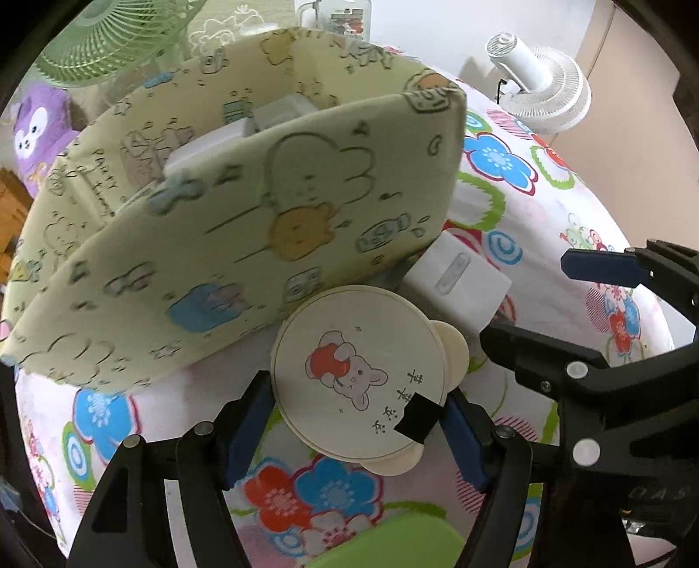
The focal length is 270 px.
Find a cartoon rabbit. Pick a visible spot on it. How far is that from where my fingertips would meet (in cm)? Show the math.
Where the fingertips would meet: at (351, 375), depth ≈ 13.1 cm
Cartoon rabbit: at (336, 363), depth ≈ 10.5 cm
Ahead = object depth - fingertip depth = 10.5 - 13.1 = -2.6 cm
Right of the fingertips ≈ -0.6 cm
Down from the fingertips ≈ -1.1 cm
Total distance = √(ahead² + right² + down²) = √((-2.6)² + (-0.6)² + (-1.1)²) = 2.9 cm
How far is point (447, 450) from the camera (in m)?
0.115
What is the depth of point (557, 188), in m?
0.186
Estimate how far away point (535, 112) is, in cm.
39.6
